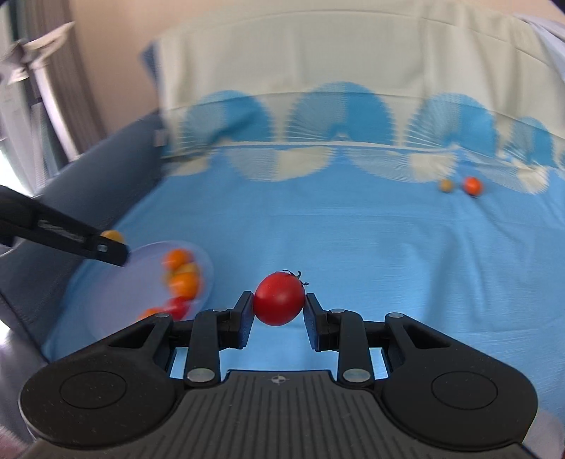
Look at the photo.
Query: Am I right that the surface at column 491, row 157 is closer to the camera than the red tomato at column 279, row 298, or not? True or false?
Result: false
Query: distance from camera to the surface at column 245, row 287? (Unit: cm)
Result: The depth is 34.0 cm.
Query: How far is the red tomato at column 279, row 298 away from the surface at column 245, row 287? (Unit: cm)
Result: I'd say 22.1 cm.
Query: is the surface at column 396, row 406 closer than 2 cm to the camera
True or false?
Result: false
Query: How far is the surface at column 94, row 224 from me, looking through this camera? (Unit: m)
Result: Close to 0.438 m.
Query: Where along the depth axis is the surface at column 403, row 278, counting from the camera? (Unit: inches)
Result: Looks like 12.0 in.
